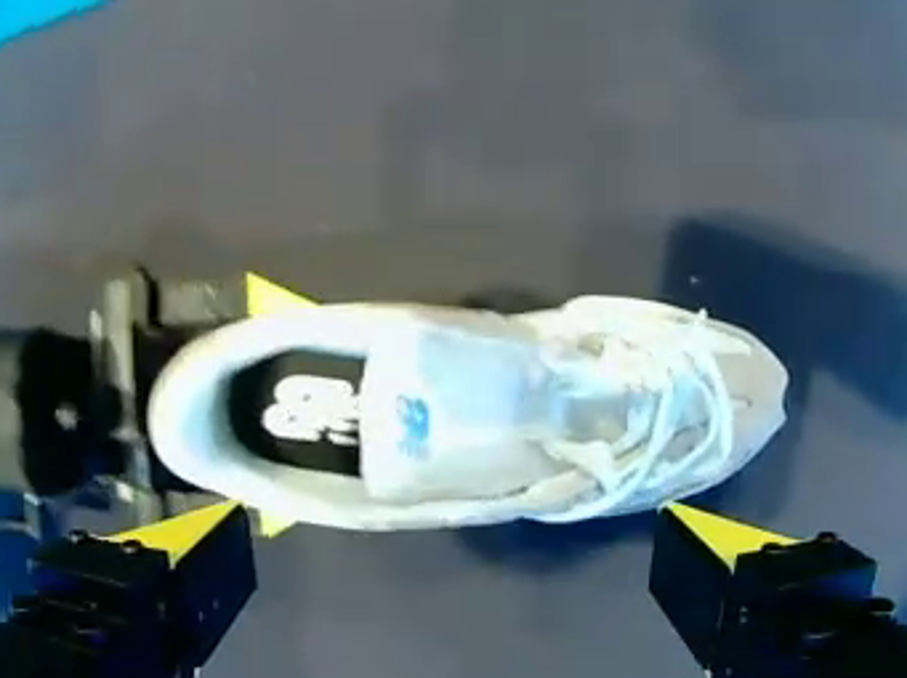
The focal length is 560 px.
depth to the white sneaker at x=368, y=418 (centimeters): 19.8
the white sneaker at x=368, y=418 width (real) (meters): 0.081
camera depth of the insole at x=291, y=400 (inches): 9.8
